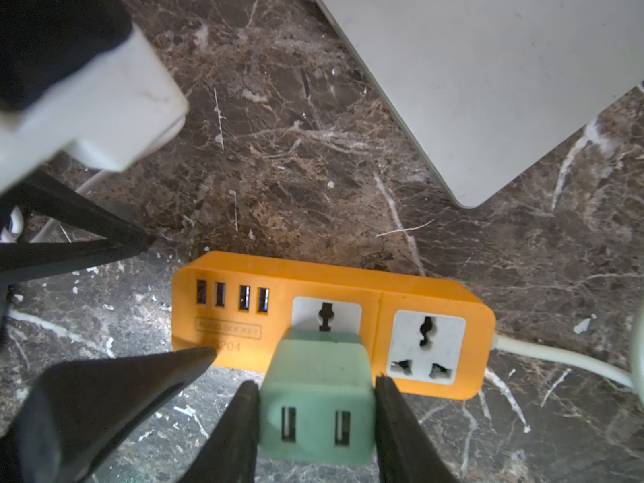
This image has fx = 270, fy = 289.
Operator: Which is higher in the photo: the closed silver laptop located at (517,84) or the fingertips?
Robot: In the photo, the closed silver laptop located at (517,84) appears higher than the fingertips.
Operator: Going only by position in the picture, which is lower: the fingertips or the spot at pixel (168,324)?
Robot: The fingertips are lower in the picture.
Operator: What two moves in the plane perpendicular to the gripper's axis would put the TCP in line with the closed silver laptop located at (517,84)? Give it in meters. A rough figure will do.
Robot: To line the gripper up with the closed silver laptop located at (517,84) in its own frame, it should move 0.11 m right and 0.09 m up.
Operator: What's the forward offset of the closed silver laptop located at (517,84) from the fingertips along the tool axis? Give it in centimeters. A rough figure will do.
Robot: Still 10 cm.
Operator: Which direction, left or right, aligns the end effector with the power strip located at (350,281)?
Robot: My answer: right.
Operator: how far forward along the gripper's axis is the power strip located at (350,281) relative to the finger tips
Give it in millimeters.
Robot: 51 mm or so.
